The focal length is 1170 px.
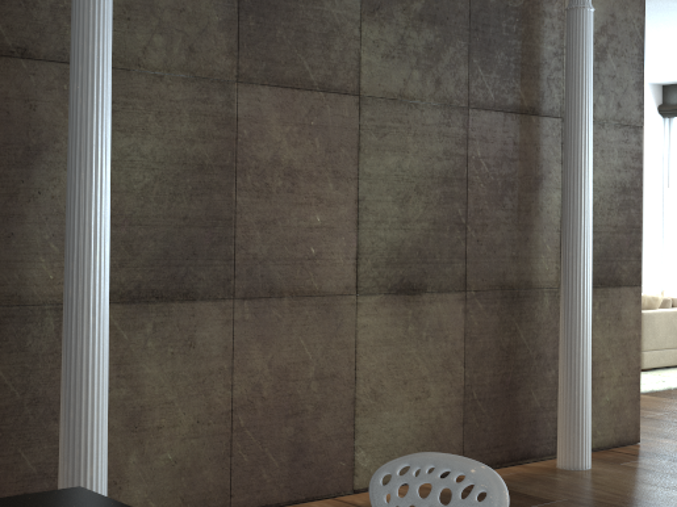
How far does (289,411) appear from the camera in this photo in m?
5.66

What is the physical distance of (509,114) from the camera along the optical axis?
651 cm

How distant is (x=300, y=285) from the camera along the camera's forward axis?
18.6 feet

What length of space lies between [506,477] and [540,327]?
919mm

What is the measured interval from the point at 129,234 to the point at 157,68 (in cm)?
74

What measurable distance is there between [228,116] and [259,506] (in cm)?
183

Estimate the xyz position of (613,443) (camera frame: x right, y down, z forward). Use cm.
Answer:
(169, 117, 713)

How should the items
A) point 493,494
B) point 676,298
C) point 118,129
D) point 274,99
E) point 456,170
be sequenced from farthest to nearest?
1. point 676,298
2. point 456,170
3. point 274,99
4. point 118,129
5. point 493,494

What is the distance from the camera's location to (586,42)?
21.2 feet

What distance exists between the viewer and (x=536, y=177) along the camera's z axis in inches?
262

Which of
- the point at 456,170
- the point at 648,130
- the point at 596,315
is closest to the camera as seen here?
the point at 456,170

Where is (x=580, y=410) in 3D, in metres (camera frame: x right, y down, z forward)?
(1.35, 0.88, 6.48)

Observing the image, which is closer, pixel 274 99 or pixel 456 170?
pixel 274 99

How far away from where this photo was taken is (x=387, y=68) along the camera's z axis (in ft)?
19.6

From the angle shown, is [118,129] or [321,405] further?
[321,405]

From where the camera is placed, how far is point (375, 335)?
5962 millimetres

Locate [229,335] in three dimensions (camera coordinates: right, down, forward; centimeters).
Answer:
(-50, 38, 544)

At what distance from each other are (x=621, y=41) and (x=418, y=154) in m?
1.83

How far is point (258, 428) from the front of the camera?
5548 mm

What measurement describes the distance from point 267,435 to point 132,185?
1.36m

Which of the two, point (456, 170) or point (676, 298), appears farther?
point (676, 298)

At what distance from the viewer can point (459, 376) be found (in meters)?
6.33

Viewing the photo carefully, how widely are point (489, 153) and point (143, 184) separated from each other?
6.96ft
